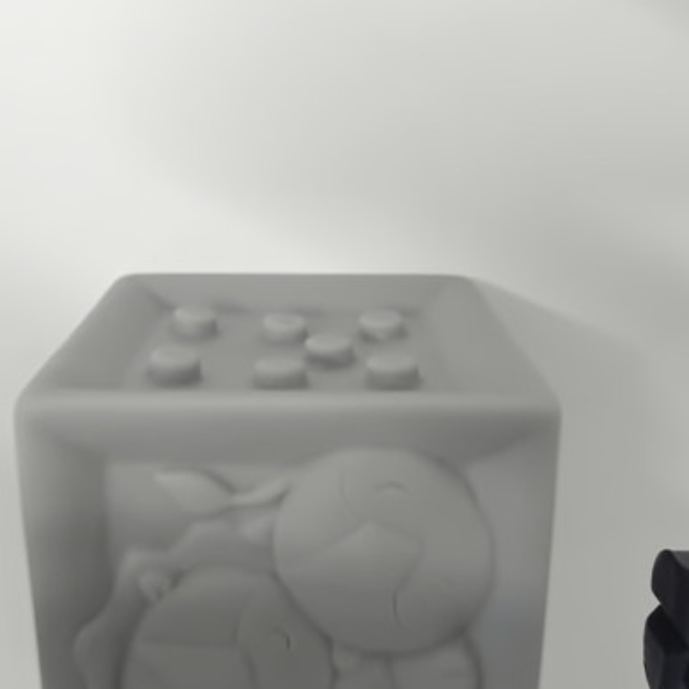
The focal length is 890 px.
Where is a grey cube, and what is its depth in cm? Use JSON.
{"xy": [289, 473], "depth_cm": 9.2}
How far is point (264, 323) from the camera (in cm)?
12.0
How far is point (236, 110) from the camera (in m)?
0.128
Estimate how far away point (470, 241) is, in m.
0.134
